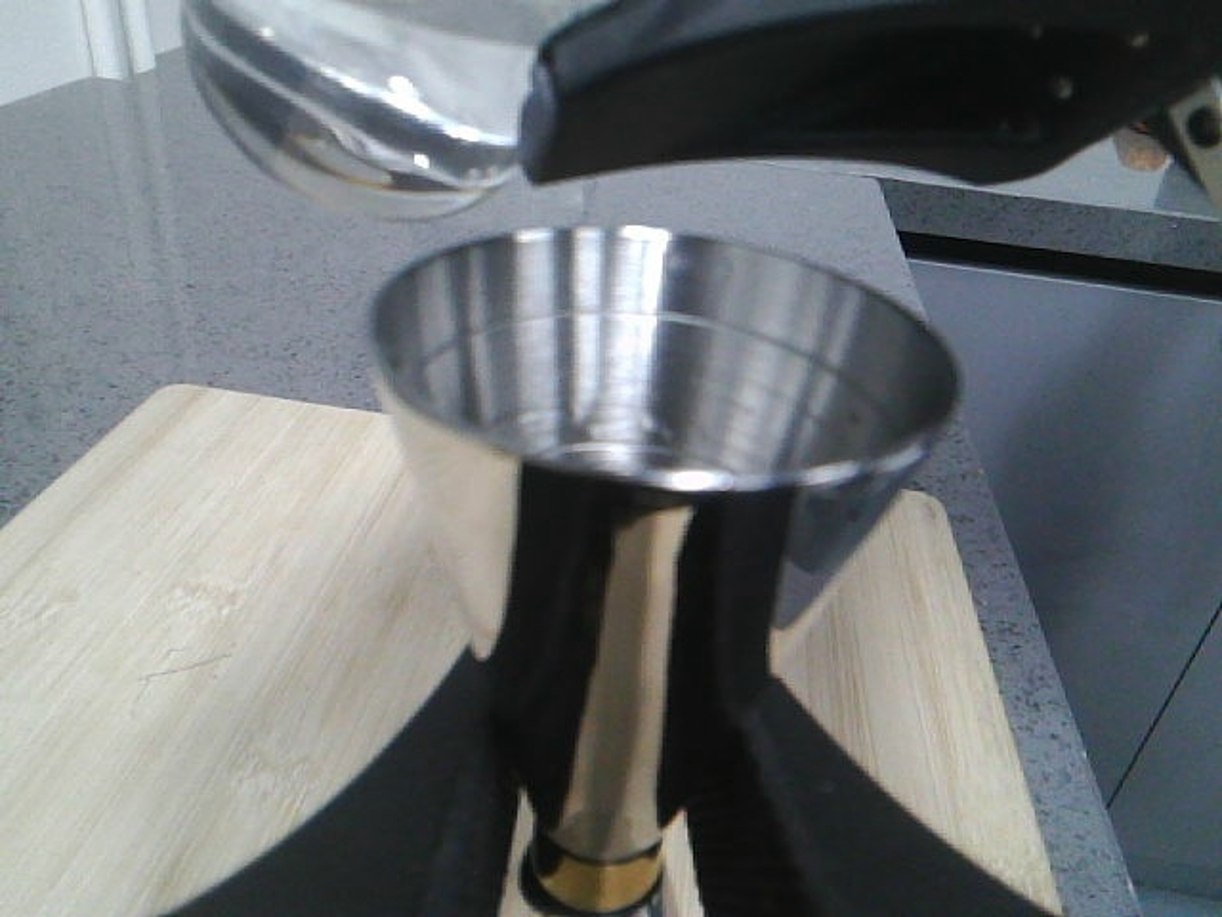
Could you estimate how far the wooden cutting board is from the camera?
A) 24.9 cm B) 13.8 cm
A)
